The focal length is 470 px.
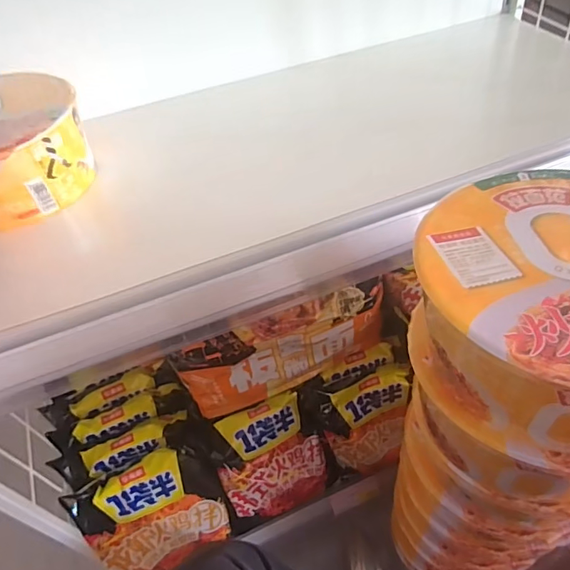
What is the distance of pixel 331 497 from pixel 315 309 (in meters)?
0.28

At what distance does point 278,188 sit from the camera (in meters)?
0.64

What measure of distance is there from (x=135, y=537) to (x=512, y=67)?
79.2 cm

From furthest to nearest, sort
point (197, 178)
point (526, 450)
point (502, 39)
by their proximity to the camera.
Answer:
point (502, 39) > point (197, 178) > point (526, 450)

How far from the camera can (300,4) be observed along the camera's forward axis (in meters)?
0.56

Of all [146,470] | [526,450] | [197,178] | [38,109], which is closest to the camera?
[526,450]

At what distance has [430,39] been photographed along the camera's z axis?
0.63 meters

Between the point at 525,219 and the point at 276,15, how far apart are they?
0.42 metres

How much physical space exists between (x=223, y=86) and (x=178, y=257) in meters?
0.20

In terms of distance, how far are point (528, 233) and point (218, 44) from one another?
17.21 inches

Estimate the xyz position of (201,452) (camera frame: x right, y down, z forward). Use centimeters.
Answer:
(-9.4, 19.4, 52.6)

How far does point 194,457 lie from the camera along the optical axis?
524mm

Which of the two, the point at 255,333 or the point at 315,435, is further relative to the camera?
the point at 315,435

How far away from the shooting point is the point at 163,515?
52.7cm

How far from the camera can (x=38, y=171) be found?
0.41m

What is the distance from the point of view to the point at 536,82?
643mm

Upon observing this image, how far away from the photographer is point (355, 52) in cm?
60.9

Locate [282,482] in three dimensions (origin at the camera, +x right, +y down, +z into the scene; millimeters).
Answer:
(-3, 245, 552)

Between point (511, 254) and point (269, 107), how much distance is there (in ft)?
1.45

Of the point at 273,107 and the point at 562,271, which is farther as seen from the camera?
the point at 273,107

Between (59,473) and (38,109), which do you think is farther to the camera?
(59,473)

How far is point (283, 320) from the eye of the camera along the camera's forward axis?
48.4 centimetres

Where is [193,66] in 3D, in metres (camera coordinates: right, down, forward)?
(-0.093, -0.229, 0.559)
